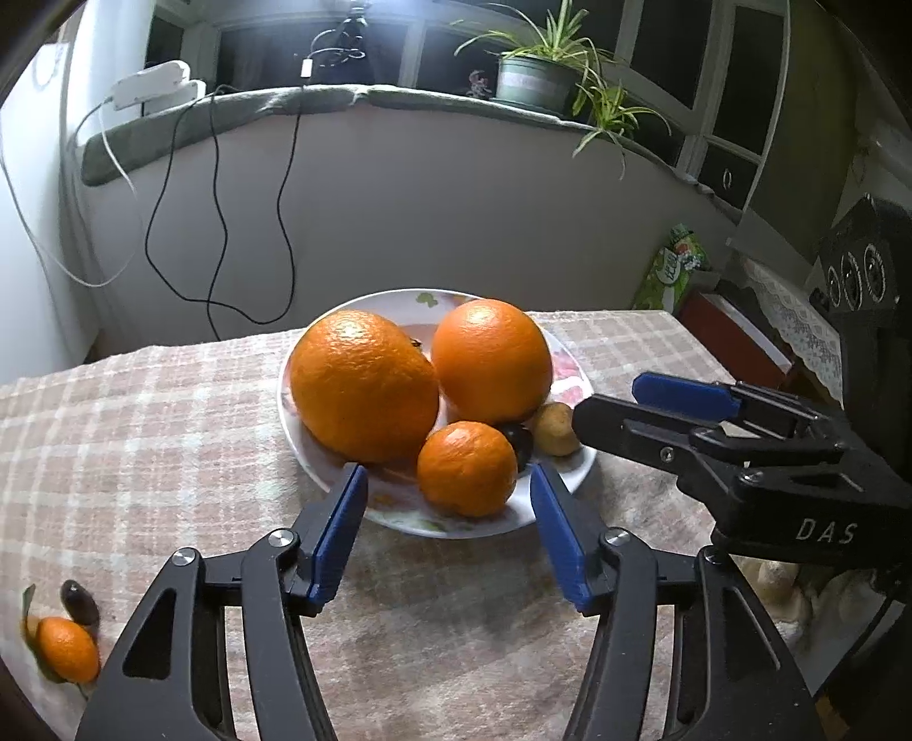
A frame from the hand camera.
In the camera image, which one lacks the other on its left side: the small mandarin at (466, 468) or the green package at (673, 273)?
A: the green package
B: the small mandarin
B
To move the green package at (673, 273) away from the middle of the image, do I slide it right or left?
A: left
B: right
B
